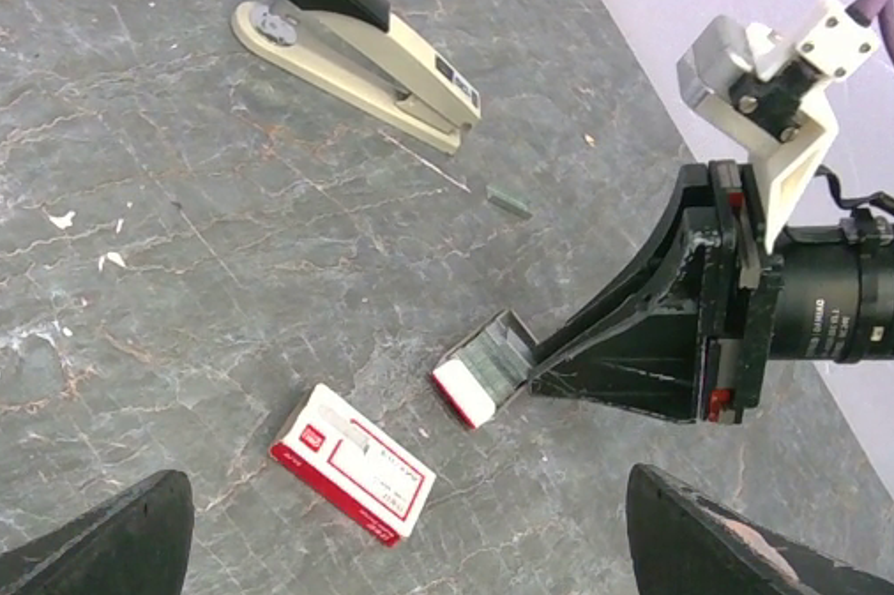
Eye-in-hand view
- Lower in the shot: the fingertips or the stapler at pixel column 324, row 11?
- The fingertips are lower in the shot.
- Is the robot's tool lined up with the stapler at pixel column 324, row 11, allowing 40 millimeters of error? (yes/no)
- No
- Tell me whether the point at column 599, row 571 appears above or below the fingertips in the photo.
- In the photo, the point at column 599, row 571 is below the fingertips.
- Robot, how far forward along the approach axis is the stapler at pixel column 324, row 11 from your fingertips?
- Around 0.334 meters forward.
